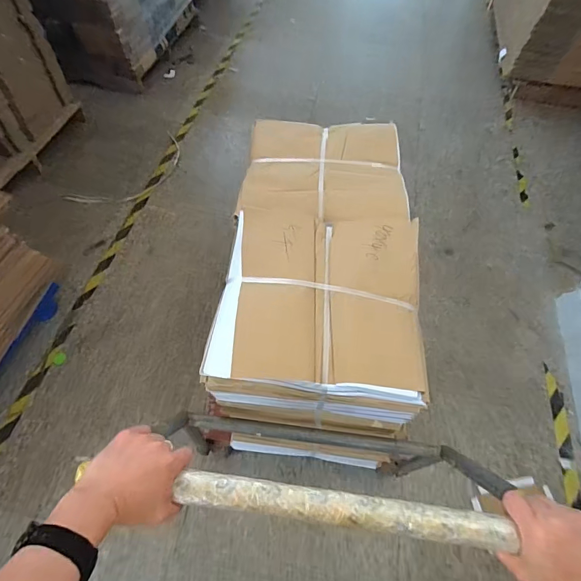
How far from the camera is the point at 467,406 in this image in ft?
4.656

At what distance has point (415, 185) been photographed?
80.24 inches

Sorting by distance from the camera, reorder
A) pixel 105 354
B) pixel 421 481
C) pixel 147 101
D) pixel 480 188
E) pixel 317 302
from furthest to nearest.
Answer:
1. pixel 147 101
2. pixel 480 188
3. pixel 105 354
4. pixel 421 481
5. pixel 317 302

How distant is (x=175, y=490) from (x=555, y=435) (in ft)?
4.667

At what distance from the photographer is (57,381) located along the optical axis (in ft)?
4.367

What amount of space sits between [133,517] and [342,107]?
7.941ft

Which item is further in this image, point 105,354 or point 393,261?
point 105,354

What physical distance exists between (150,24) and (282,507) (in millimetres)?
2740

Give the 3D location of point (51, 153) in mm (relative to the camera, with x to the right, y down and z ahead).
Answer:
(-1221, -702, 1980)

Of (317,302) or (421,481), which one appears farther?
(421,481)

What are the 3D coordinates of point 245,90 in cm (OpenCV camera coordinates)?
(-27.7, -123.6, 239.2)

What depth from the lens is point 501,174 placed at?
2095 mm

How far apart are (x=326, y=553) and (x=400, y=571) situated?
0.707 feet

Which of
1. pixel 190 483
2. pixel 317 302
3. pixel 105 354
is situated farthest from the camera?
pixel 105 354

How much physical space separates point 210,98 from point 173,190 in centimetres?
84.3

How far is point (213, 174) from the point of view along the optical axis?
6.359 feet

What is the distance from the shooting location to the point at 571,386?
1.470m

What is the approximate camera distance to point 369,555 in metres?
1.115

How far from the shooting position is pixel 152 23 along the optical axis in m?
2.330

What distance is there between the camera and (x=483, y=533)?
432 millimetres

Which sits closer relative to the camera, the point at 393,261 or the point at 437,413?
the point at 393,261

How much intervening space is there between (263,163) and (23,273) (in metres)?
0.819

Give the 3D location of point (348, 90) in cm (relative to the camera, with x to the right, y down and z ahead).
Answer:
(37.3, -129.2, 250.5)
